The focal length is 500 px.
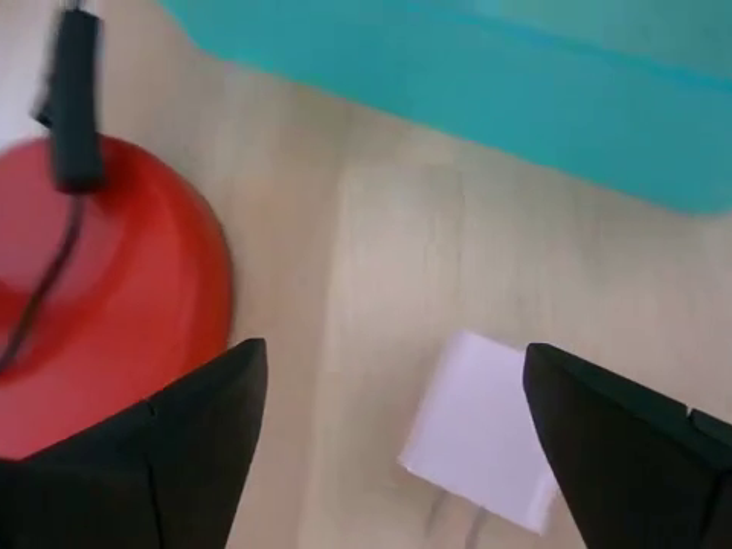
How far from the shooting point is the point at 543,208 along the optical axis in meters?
0.178

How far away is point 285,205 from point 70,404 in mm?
104

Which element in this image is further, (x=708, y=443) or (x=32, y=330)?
(x=32, y=330)

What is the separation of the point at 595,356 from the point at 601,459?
0.088 meters

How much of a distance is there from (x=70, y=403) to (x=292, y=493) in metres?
0.080

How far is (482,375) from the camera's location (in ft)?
0.470

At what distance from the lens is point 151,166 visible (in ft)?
0.599

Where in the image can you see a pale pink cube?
(484, 432)

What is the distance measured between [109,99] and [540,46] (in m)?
0.197

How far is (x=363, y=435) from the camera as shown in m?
0.164

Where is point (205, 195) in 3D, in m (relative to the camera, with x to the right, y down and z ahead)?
(-0.068, -0.033, 0.203)

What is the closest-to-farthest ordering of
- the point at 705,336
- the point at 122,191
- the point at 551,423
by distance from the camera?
the point at 551,423, the point at 705,336, the point at 122,191

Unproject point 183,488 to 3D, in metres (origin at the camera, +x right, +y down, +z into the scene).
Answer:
(-0.025, 0.029, 0.065)

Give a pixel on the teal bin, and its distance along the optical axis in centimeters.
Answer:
(534, 92), 14.5 centimeters

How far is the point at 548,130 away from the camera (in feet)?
0.526

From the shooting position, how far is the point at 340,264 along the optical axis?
0.184 m

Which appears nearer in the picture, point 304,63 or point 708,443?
point 708,443

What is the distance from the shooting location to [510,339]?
0.166 meters

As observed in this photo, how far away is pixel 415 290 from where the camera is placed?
176 mm
